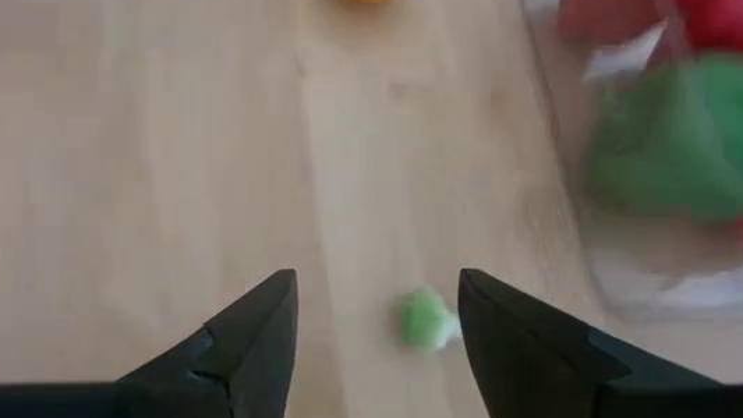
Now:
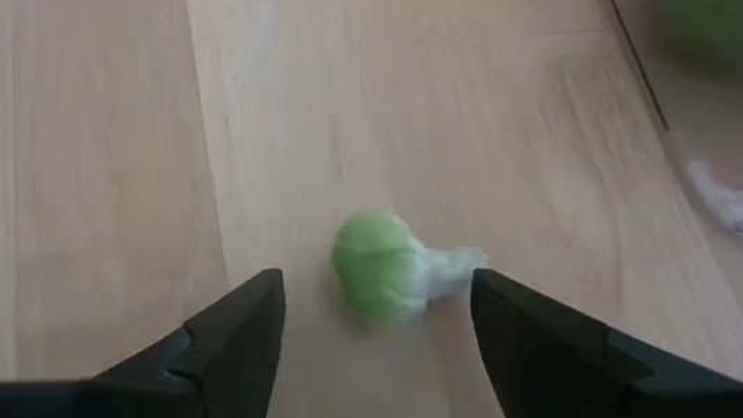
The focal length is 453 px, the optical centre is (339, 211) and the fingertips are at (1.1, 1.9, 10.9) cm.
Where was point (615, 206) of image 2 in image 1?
[552, 291]
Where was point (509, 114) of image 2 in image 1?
[494, 228]
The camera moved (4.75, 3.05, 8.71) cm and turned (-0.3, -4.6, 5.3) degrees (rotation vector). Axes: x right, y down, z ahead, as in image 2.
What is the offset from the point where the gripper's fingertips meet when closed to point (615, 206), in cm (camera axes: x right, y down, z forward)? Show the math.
Same point in image 1: (552, 291)
Lens distortion: small
Corrected for the turn = (552, 291) rotated by (0.3, 4.6, -5.3) degrees = (605, 269)
Shift in y = 269 - 206 = 63 px
Pixels from centre = 269 - 211 = 58 px
Depth = (focal length * move down - pixels from centre * move ahead) / shift = (453 * 3.05 - 58 * 8.71) / 63 = (1381.65 - 505.18) / 63 = 876.47 / 63 = 13.9 cm
Right of the camera = (x - centre x) * depth / focal length = (615 - 339) * 13.9 / 453 = 8.5 cm
Down from the camera = (y - centre y) * depth / focal length = (206 - 211) * 13.9 / 453 = -0.2 cm
From the fingertips = (right, down, depth) - fingertips = (8.5, -0.2, 13.9) - (1.1, 1.9, 10.9) = (7.4, -2.1, 3.0) cm
If I closed now, would that point be between the fingertips? no
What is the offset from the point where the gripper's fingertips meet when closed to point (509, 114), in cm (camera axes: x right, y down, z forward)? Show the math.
Same point in image 1: (494, 228)
Lens distortion: small
Corrected for the turn = (494, 228) rotated by (0.3, 4.6, -5.3) degrees = (537, 210)
Shift in y = 210 - 114 = 96 px
Pixels from centre = 210 - 211 = -1 px
Depth = (focal length * move down - pixels from centre * move ahead) / shift = (453 * 3.05 - (-1) * 8.71) / 96 = (1381.65 - (-8.71)) / 96 = 1390.36 / 96 = 14.5 cm
Right of the camera = (x - centre x) * depth / focal length = (509 - 339) * 14.5 / 453 = 5.4 cm
Down from the camera = (y - centre y) * depth / focal length = (114 - 211) * 14.5 / 453 = -3.1 cm
From the fingertips = (right, down, depth) - fingertips = (5.4, -3.1, 14.5) - (1.1, 1.9, 10.9) = (4.3, -5.0, 3.6) cm
If I closed now, would that point be between the fingertips? no
